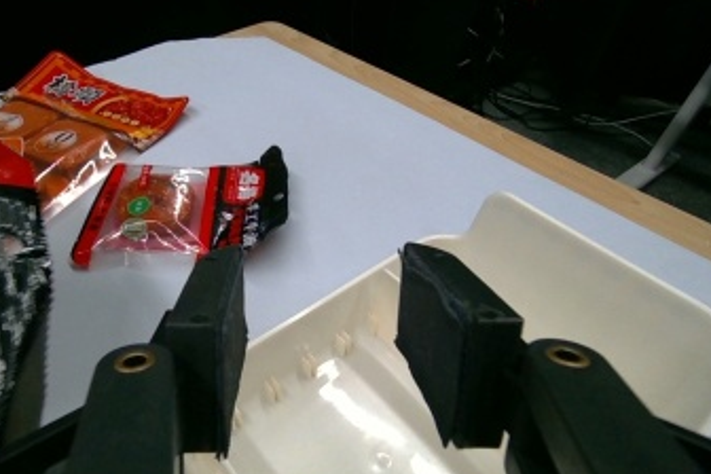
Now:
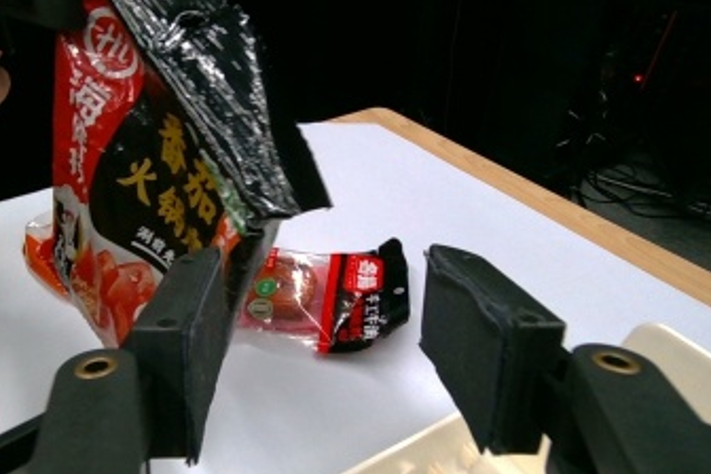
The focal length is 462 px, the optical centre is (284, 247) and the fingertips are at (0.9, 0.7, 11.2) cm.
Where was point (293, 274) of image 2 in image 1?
[168, 190]
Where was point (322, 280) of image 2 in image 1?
[200, 194]
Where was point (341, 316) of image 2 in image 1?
[220, 227]
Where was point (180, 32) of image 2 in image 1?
out of view
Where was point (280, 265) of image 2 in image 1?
[154, 182]
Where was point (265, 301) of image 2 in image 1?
[139, 220]
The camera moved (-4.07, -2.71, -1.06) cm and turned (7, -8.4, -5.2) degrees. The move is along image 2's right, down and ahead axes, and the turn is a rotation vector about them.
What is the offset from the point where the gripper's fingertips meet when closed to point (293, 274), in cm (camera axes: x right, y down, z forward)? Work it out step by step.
Same point in image 1: (168, 190)
Lens distortion: small
With the camera's turn undone = (168, 190) rotated by (-7, 8.4, 5.2) degrees = (241, 241)
Shift in x = 241 - 293 = -52 px
Pixels from centre = 241 - 284 = -43 px
Depth = (focal length · move right - pixels from centre · move ahead) / shift = (462 · (-4.07) - (-43) · (-1.06)) / (-52) = (-1880.34 - 45.58) / (-52) = -1925.92 / (-52) = 37.0 cm
Right of the camera = (x - centre x) · depth / focal length = (293 - 284) · 37.0 / 462 = 0.7 cm
Down from the camera = (y - centre y) · depth / focal length = (274 - 247) · 37.0 / 462 = 2.2 cm
Offset = (right, down, depth) - fingertips = (0.7, 2.2, 37.0) - (0.9, 0.7, 11.2) = (-0.2, 1.5, 25.8) cm
Would the fingertips close on that exact spot? no
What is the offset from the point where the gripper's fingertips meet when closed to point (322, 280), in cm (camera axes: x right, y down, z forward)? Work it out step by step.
Same point in image 1: (200, 194)
Lens distortion: small
With the camera's turn undone = (200, 194) rotated by (-7, 8.4, 5.2) degrees = (271, 247)
Shift in x = 271 - 322 = -51 px
Pixels from centre = 271 - 284 = -13 px
Depth = (focal length · move right - pixels from centre · move ahead) / shift = (462 · (-4.07) - (-13) · (-1.06)) / (-51) = (-1880.34 - 13.78) / (-51) = -1894.12 / (-51) = 37.1 cm
Right of the camera = (x - centre x) · depth / focal length = (322 - 284) · 37.1 / 462 = 3.1 cm
Down from the camera = (y - centre y) · depth / focal length = (280 - 247) · 37.1 / 462 = 2.6 cm
Offset = (right, down, depth) - fingertips = (3.1, 2.6, 37.1) - (0.9, 0.7, 11.2) = (2.2, 1.9, 25.9) cm
Would the fingertips close on that exact spot? no
